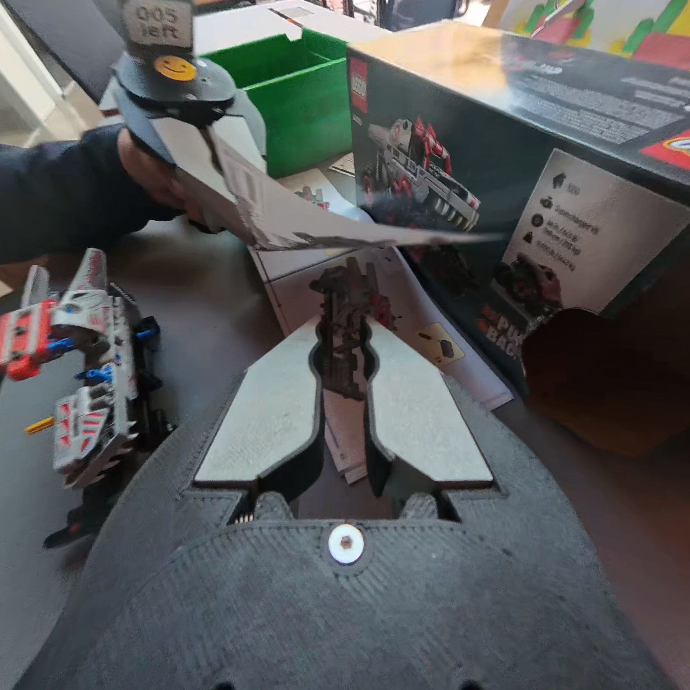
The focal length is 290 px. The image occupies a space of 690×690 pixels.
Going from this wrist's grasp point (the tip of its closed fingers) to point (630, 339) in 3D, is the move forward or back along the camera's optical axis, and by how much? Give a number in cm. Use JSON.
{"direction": "forward", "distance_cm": 4.4}

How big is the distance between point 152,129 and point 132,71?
0.048 m

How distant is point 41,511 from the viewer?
18.8 centimetres

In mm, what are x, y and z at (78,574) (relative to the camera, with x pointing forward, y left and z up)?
(167, 154, -132)

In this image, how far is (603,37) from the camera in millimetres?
200

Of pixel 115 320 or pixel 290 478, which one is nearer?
pixel 290 478

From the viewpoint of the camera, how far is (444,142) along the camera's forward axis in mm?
168

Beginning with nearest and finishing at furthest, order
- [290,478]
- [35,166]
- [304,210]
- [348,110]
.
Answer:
[290,478], [304,210], [35,166], [348,110]

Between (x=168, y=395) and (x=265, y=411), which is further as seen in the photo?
(x=168, y=395)

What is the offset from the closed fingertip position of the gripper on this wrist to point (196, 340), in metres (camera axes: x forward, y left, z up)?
(0.103, 0.131, -0.010)

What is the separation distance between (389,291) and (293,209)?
13.9cm

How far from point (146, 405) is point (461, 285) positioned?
9.25 inches

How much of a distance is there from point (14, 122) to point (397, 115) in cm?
516.8

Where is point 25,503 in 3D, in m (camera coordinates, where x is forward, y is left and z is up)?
(0.192, 0.212, -0.105)

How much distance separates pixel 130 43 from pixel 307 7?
152.9 cm

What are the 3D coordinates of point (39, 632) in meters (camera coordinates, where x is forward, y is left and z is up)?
(0.154, 0.162, -0.153)

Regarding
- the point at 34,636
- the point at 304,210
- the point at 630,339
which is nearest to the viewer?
the point at 304,210

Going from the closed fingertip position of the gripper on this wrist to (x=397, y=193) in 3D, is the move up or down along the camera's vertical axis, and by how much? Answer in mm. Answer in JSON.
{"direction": "up", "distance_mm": 110}

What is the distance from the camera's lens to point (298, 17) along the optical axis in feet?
3.460

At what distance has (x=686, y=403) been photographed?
169mm

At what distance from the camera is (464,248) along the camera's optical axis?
0.189 m

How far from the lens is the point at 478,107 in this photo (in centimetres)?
14.0

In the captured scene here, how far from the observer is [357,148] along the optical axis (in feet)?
0.881

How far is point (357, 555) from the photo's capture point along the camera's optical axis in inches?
1.96

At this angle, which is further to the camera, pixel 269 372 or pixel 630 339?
pixel 630 339

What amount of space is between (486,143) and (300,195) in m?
0.275

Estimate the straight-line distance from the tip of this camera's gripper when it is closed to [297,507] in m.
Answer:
0.117
